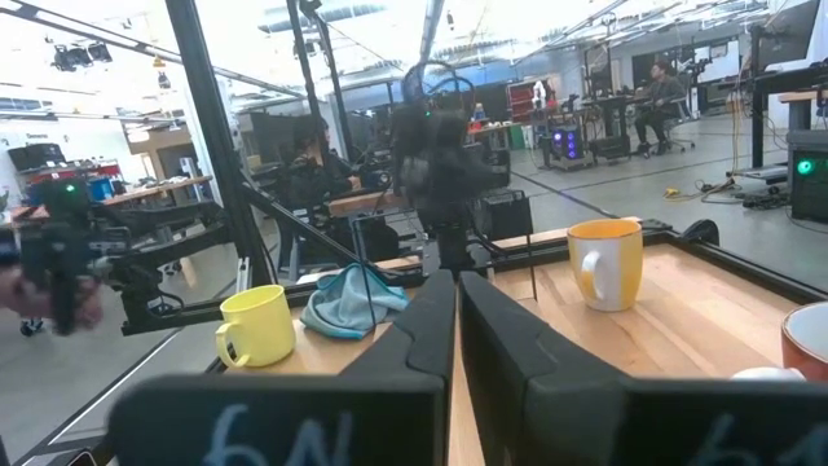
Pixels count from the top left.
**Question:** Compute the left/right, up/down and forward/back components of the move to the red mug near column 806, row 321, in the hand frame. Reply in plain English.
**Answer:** Go 22.7 cm right, 8.3 cm down and 12.2 cm forward.

